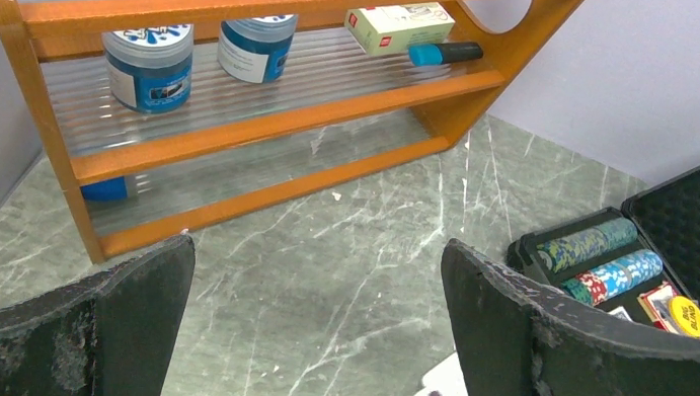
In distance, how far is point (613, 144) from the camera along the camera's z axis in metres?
0.755

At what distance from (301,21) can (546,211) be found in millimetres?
460

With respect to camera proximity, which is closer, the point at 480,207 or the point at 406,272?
the point at 406,272

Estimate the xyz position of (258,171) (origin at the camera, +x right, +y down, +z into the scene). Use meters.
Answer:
(-0.114, -0.033, 0.542)

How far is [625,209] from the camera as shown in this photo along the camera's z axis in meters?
0.652

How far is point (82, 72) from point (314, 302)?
0.314m

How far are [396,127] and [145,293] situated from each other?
0.579 metres

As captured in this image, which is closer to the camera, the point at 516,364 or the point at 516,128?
the point at 516,364

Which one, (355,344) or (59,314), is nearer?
(59,314)

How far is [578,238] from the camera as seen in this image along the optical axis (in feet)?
1.891

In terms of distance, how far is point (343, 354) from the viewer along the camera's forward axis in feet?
1.519

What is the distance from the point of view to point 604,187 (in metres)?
0.752

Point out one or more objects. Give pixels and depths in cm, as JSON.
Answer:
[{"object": "shelf", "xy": [259, 119], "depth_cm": 38.2}]

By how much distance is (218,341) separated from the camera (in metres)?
0.427

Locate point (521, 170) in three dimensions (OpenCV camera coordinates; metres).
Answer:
(0.271, -0.044, 0.704)

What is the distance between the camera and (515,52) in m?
0.512

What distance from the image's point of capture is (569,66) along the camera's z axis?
664 millimetres

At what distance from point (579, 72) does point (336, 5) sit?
52.6 cm
